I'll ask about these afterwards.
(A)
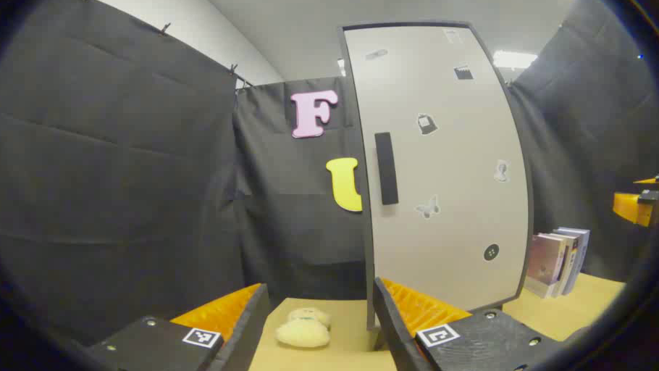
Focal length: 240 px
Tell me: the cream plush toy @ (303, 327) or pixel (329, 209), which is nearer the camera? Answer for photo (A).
The cream plush toy @ (303, 327)
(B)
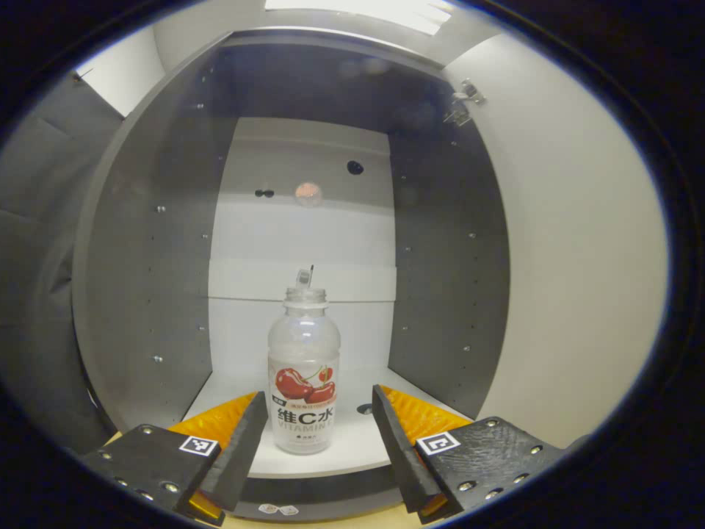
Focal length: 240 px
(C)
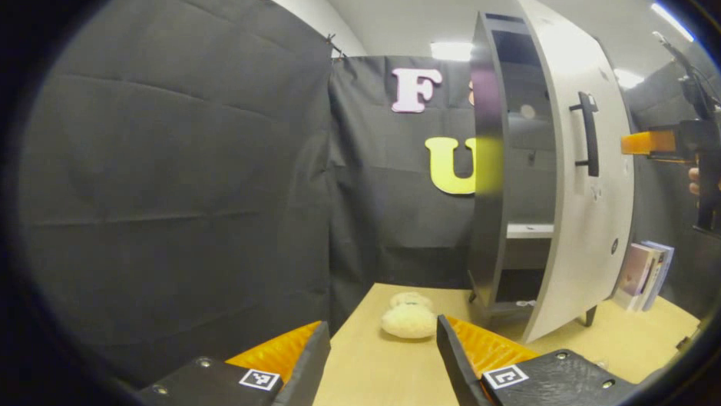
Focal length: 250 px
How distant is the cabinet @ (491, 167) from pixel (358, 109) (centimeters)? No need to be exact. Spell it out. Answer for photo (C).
Ninety-eight centimetres
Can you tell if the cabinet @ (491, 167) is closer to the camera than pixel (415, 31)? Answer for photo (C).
Yes
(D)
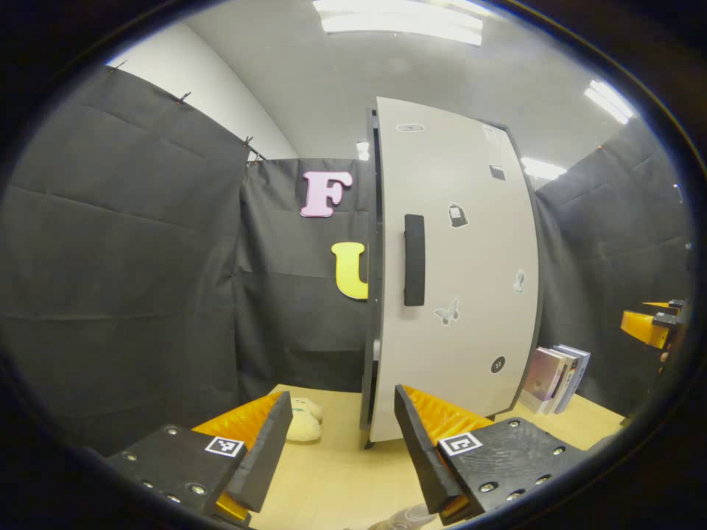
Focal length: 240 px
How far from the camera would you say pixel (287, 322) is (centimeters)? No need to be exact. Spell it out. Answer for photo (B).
Seventeen centimetres
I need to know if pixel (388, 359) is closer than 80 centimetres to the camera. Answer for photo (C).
Yes
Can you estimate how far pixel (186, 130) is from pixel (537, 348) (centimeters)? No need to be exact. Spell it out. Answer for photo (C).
One hundred twenty-three centimetres
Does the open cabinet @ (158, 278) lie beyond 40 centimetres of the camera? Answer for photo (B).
No
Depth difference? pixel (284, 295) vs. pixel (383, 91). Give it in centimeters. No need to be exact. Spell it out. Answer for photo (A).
Sixty-eight centimetres
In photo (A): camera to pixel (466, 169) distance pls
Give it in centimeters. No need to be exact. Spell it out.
Forty centimetres
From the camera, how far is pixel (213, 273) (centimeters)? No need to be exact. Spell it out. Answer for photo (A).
Ninety-six centimetres
